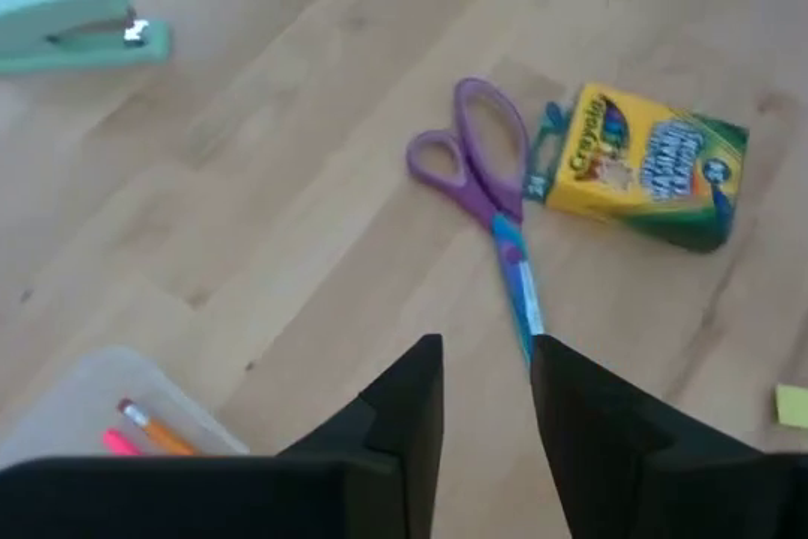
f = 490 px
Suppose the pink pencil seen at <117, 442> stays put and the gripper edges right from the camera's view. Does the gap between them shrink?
no
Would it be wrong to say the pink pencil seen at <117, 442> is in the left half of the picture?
no
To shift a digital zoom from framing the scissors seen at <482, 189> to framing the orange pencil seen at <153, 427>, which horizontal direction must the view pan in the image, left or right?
left
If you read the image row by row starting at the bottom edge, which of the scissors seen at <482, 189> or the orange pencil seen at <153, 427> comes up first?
the orange pencil
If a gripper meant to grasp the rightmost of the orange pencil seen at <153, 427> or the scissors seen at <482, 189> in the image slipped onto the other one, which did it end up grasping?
the orange pencil
